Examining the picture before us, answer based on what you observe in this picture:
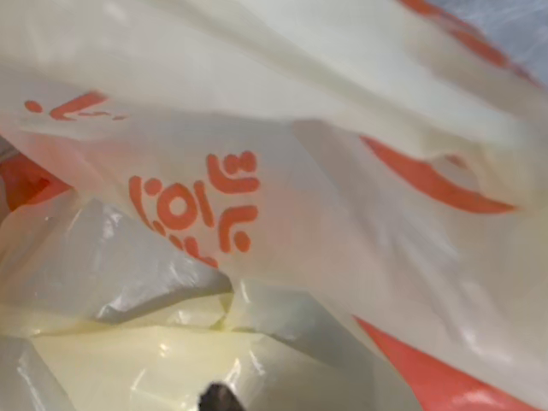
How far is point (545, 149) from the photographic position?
89 mm

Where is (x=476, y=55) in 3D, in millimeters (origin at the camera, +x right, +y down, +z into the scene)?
(25, -20, 87)

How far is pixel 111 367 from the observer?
18.6 centimetres

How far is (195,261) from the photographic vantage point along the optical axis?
20.5 centimetres

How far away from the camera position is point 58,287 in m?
0.195

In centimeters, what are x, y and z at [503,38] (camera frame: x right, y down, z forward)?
(8.7, -6.5, 26.4)

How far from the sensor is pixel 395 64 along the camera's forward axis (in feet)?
0.269

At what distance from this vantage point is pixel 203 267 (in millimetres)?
206

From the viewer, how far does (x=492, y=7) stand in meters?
0.265

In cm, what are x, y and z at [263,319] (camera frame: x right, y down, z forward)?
(-0.6, 3.5, 21.1)

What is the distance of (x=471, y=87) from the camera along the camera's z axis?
0.283 feet

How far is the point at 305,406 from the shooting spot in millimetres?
211
